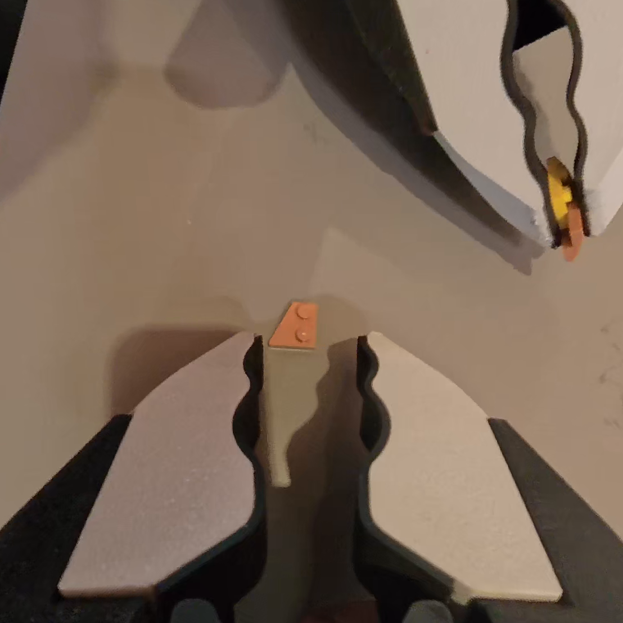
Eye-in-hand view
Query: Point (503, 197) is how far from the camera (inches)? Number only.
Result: 6.0
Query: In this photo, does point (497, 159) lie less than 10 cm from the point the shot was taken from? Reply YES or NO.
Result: NO
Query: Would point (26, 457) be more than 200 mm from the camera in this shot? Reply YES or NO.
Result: NO
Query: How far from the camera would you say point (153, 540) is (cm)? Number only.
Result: 6.5
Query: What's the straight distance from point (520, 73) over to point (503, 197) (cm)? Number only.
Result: 9.3
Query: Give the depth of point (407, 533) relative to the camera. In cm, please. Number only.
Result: 6.6
